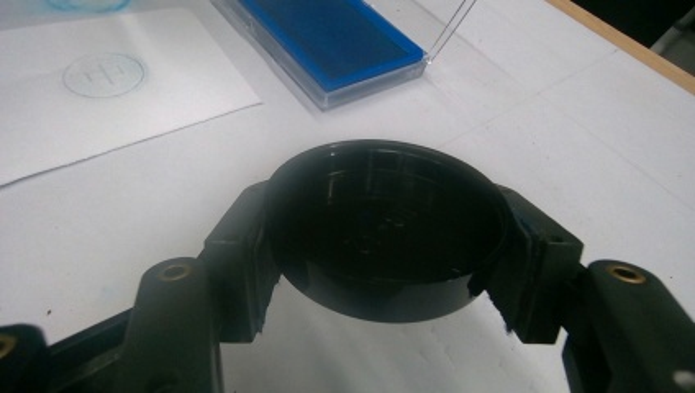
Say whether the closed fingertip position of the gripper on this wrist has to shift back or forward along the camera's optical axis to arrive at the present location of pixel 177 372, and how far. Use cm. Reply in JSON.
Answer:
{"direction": "back", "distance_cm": 6.7}

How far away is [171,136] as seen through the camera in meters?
0.180

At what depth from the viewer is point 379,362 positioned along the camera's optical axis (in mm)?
136

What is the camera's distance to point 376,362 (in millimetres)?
136

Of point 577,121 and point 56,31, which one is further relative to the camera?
point 577,121

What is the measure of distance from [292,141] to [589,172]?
18.8cm

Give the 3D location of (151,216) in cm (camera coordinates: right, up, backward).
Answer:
(-8.4, -0.9, -15.4)

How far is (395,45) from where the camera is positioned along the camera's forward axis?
0.240 meters

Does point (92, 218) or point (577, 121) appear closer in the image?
point (92, 218)

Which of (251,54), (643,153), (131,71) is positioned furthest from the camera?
(643,153)

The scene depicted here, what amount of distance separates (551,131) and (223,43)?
0.228 meters

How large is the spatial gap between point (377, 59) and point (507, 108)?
3.89 inches

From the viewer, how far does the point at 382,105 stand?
225 mm

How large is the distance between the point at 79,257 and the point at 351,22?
21.1cm

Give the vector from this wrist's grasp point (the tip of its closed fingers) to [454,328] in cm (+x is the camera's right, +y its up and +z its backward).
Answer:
(3.7, -4.9, -3.8)

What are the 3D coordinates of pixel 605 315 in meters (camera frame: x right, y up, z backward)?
(0.042, -0.019, -0.057)

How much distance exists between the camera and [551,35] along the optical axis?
1.084 feet

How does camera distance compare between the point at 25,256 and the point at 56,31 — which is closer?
the point at 25,256

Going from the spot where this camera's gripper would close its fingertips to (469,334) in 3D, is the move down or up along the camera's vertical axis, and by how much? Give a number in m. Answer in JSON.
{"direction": "down", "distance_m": 0.052}

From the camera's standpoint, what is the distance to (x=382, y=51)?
0.233 metres

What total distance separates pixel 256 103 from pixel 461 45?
0.180m

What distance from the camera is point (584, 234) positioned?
0.195m

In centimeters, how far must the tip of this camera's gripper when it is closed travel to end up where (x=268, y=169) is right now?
8.5

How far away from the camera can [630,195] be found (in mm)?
221

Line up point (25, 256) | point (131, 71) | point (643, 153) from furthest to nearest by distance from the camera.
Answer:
point (643, 153) → point (131, 71) → point (25, 256)

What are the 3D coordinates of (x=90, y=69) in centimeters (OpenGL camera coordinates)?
(-14.2, 7.0, -19.6)

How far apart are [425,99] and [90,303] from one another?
0.209 metres
